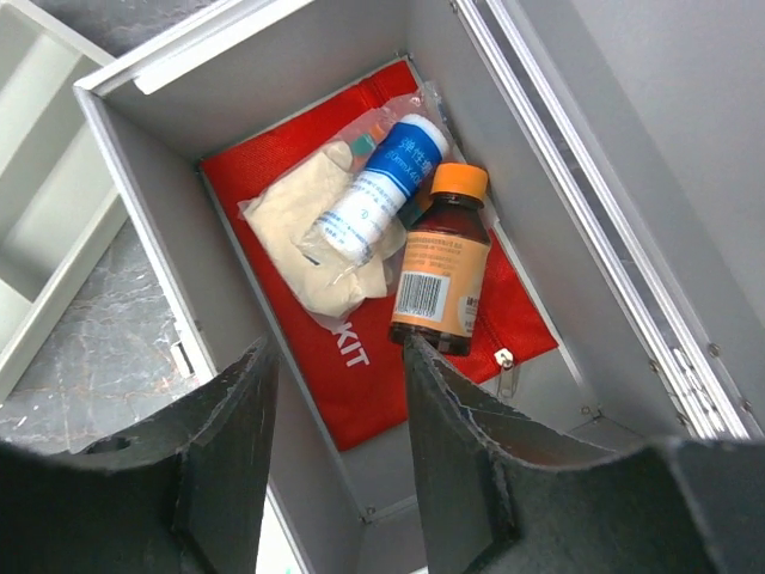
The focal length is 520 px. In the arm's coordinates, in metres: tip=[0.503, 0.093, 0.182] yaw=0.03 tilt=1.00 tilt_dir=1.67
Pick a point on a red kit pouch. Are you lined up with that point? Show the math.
Red kit pouch: at (367, 371)
Going straight down, the gripper lands at: (371, 345)
Gap right in the picture ≈ -0.002 m
Gap up in the picture ≈ -0.015 m
Picture right, in the arm's axes = (cos(yaw), sin(yaw)) = (cos(0.03), sin(0.03)) = (1.000, 0.030)
Picture up, in the arm's axes = (-sin(yaw), cos(yaw)) = (-0.030, 1.000)
Move = gap right · picture right + gap up · picture up = -0.002 · (1.000, 0.030) + (-0.015) · (-0.030, 1.000) = (-0.002, -0.015) m
New position = tip + move = (0.503, 0.093) + (-0.002, -0.015) = (0.501, 0.078) m
Distance to move = √((-0.002)² + (-0.015)²) = 0.015 m
Lined up (within 0.02 m)? 0.015 < 0.02, so yes
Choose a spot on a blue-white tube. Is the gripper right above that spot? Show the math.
Blue-white tube: at (381, 179)
Going straight down, the gripper lands at: (371, 345)
Gap right in the picture ≈ 0.010 m
Gap up in the picture ≈ 0.084 m
Picture right, in the arm's axes = (cos(yaw), sin(yaw)) = (cos(0.03), sin(0.03)) = (1.000, 0.030)
Picture up, in the arm's axes = (-sin(yaw), cos(yaw)) = (-0.030, 1.000)
Move = gap right · picture right + gap up · picture up = 0.010 · (1.000, 0.030) + 0.084 · (-0.030, 1.000) = (0.007, 0.084) m
New position = tip + move = (0.503, 0.093) + (0.007, 0.084) = (0.510, 0.177) m
Distance to move = √(0.007² + 0.084²) = 0.084 m
Lined up (within 0.02 m)? 0.084 ≥ 0.02, so no
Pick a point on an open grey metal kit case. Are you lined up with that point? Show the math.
Open grey metal kit case: at (200, 251)
Going straight down, the gripper lands at: (371, 345)
Gap right in the picture ≈ -0.080 m
Gap up in the picture ≈ 0.046 m
Picture right, in the arm's axes = (cos(yaw), sin(yaw)) = (cos(0.03), sin(0.03)) = (1.000, 0.030)
Picture up, in the arm's axes = (-sin(yaw), cos(yaw)) = (-0.030, 1.000)
Move = gap right · picture right + gap up · picture up = -0.080 · (1.000, 0.030) + 0.046 · (-0.030, 1.000) = (-0.081, 0.044) m
New position = tip + move = (0.503, 0.093) + (-0.081, 0.044) = (0.422, 0.137) m
Distance to move = √((-0.081)² + 0.044²) = 0.092 m
Lined up (within 0.02 m)? 0.092 ≥ 0.02, so no
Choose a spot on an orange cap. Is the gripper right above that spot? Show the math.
Orange cap: at (460, 181)
Going straight down, the gripper lands at: (371, 345)
Gap right in the picture ≈ 0.050 m
Gap up in the picture ≈ 0.085 m
Picture right, in the arm's axes = (cos(yaw), sin(yaw)) = (cos(0.03), sin(0.03)) = (1.000, 0.030)
Picture up, in the arm's axes = (-sin(yaw), cos(yaw)) = (-0.030, 1.000)
Move = gap right · picture right + gap up · picture up = 0.050 · (1.000, 0.030) + 0.085 · (-0.030, 1.000) = (0.047, 0.087) m
New position = tip + move = (0.503, 0.093) + (0.047, 0.087) = (0.550, 0.180) m
Distance to move = √(0.047² + 0.087²) = 0.099 m
Lined up (within 0.02 m)? 0.099 ≥ 0.02, so no
